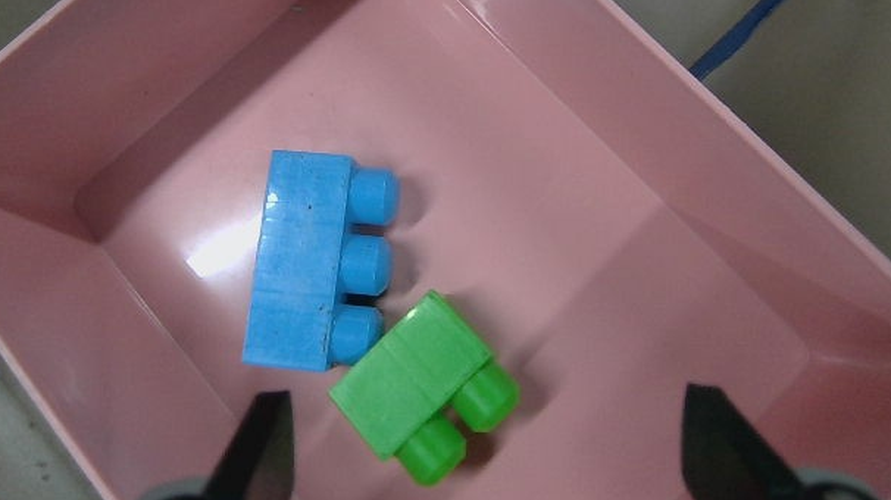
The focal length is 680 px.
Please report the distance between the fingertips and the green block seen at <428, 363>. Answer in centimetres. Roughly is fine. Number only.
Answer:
13
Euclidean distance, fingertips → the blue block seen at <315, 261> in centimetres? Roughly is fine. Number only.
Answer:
16
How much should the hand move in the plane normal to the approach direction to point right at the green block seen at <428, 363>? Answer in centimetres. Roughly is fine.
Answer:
left 1; down 4
